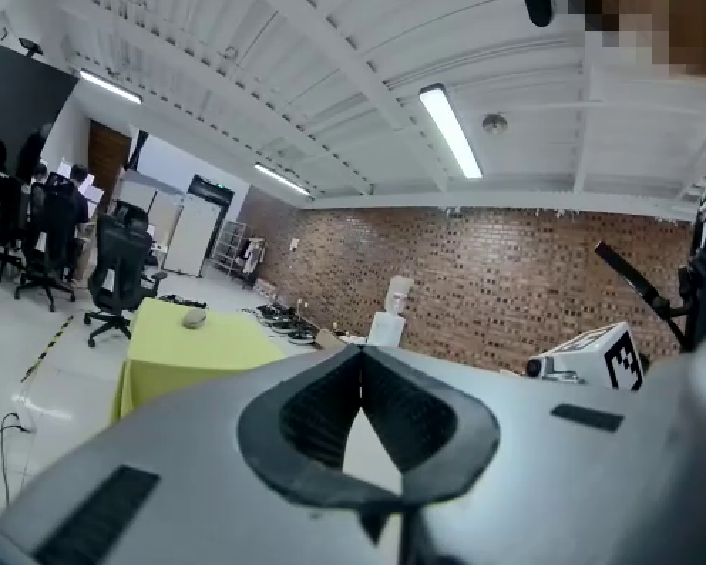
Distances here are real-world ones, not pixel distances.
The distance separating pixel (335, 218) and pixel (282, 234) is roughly 203cm.
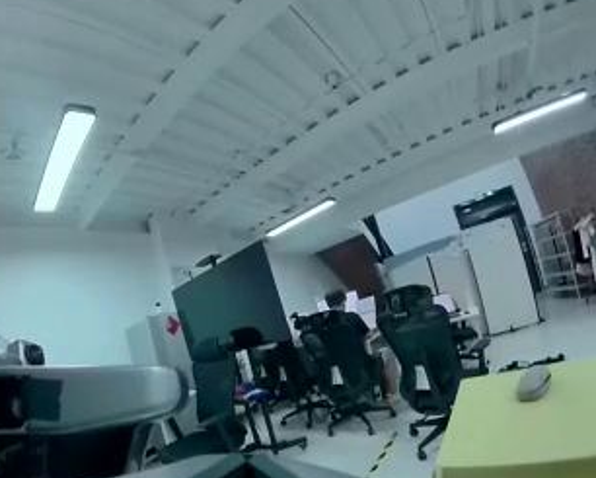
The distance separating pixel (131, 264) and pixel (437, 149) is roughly 420cm.
